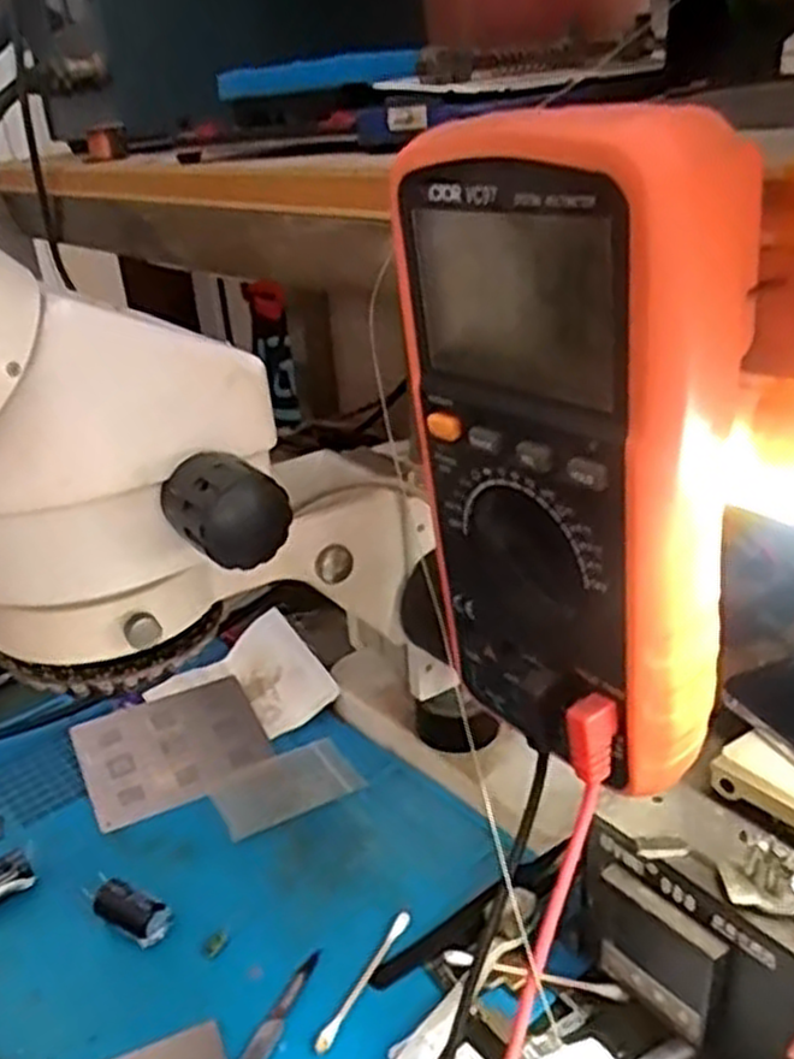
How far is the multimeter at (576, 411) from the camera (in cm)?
24.6
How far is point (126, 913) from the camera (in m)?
0.401
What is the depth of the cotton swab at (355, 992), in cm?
37.5
